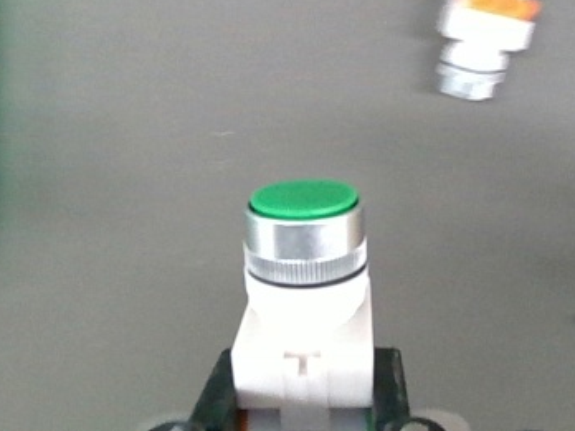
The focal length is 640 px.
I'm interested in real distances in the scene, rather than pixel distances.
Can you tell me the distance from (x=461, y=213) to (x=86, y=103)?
0.22 metres

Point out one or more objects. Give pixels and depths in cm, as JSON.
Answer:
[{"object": "green-faced button", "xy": [303, 203], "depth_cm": 14.2}]

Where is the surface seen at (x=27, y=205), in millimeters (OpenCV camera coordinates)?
(-153, -7, 397)

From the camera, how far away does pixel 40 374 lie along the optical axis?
1.470ft

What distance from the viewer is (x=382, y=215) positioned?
380 millimetres

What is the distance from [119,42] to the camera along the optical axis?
35.1 centimetres

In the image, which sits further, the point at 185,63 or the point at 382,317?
the point at 382,317

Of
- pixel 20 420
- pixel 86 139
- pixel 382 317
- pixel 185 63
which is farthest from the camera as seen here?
pixel 20 420

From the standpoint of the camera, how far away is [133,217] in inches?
15.52

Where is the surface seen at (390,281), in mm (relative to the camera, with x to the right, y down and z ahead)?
(65, 41, 397)

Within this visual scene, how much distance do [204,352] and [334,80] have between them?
0.654ft

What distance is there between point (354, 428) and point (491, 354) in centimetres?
29.8

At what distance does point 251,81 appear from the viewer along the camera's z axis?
353 mm

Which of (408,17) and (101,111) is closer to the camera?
(408,17)

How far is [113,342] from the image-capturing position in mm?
433

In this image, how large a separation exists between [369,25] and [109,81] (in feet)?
0.48

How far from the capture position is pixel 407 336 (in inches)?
16.25

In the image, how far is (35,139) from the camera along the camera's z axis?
0.38 meters
